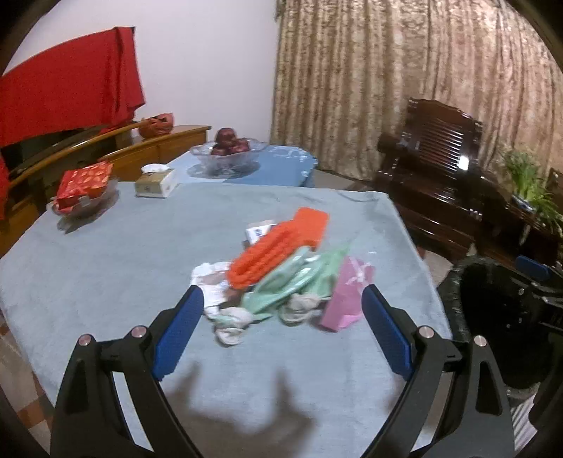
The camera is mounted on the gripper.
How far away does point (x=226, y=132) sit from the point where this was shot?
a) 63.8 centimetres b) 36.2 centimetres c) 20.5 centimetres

a

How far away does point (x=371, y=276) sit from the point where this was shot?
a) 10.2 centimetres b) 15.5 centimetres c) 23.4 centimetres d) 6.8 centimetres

c

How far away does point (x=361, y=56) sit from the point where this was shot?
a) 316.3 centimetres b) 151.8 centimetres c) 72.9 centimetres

b

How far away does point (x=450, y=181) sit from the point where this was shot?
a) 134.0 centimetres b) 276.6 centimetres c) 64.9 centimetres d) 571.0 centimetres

a

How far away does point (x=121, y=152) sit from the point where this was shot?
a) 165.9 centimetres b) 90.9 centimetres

b

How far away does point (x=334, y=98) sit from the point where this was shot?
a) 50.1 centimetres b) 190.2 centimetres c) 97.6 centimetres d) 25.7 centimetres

b

